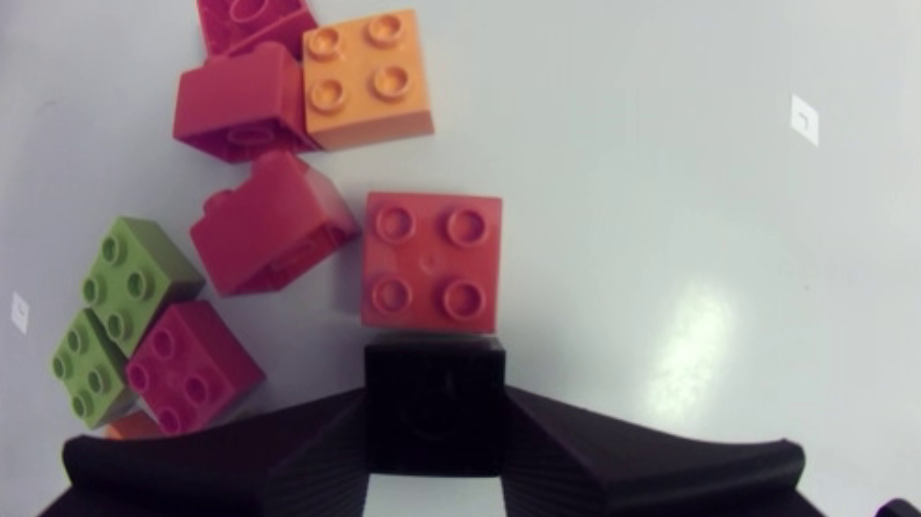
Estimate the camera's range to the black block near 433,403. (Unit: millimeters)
91
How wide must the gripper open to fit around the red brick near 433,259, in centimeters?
3.1
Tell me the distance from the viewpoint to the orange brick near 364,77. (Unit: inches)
3.8
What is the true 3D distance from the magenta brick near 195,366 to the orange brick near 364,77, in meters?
0.088
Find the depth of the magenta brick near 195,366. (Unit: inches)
4.0
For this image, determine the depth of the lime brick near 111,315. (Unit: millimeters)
102
